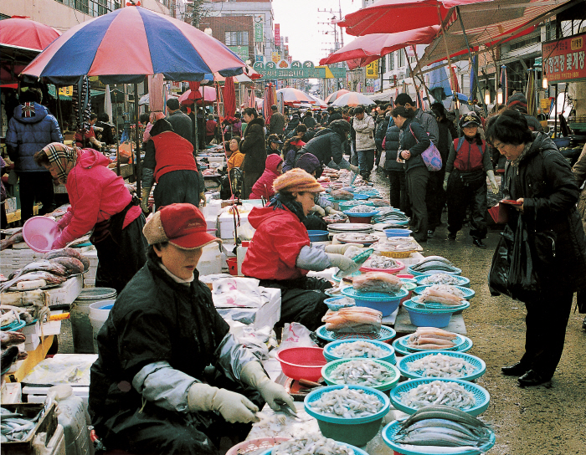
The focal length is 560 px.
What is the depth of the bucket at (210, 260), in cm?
632.4
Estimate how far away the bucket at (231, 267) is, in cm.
605.5
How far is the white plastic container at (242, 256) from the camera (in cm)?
570.7
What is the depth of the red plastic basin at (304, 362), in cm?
337.3
